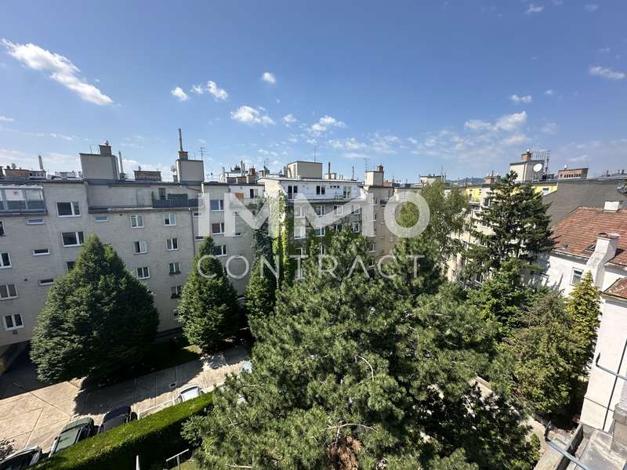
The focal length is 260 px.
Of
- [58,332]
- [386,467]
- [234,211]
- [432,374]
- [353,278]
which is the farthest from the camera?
[234,211]

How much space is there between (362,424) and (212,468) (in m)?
4.91

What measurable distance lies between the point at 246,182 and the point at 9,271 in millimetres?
19603

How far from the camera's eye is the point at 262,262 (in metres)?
23.1

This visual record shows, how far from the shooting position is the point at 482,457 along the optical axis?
865cm

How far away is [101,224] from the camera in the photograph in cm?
2119

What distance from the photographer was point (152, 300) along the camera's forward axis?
20766mm

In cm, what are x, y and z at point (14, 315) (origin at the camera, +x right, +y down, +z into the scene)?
(-2206, 593, 1920)

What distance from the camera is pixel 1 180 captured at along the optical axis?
20.2 metres

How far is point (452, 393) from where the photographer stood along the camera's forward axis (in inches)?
349

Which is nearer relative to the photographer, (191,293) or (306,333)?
(306,333)

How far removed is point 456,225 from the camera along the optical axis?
2658 cm

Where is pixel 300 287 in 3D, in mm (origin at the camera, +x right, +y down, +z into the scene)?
(-669, 2738, 13469)

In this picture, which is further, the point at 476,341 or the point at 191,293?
the point at 191,293

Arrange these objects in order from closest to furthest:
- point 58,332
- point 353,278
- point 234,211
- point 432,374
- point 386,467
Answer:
point 386,467, point 432,374, point 353,278, point 58,332, point 234,211

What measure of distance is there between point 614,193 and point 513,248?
11.0m

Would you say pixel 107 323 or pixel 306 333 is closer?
pixel 306 333

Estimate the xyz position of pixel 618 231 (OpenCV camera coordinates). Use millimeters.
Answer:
(19574, -226, 16688)

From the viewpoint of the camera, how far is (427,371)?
29.3 ft

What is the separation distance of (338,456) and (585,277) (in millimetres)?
16203

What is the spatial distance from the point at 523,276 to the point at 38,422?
114 ft

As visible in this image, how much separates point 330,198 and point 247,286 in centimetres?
1377

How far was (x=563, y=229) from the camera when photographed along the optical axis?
19891mm
